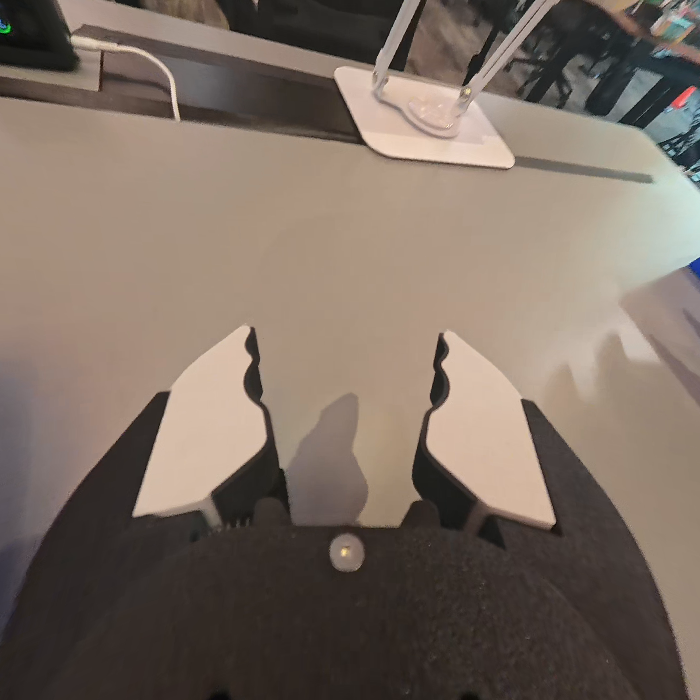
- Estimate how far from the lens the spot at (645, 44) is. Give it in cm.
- 155.6 centimetres
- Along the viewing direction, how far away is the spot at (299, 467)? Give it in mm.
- 169 millimetres
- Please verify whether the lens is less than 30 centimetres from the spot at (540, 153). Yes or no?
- no
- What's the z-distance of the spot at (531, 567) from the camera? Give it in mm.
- 52 millimetres
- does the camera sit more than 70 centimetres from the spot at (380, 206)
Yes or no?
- no
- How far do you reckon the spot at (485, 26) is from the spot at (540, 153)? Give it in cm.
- 425.6 centimetres
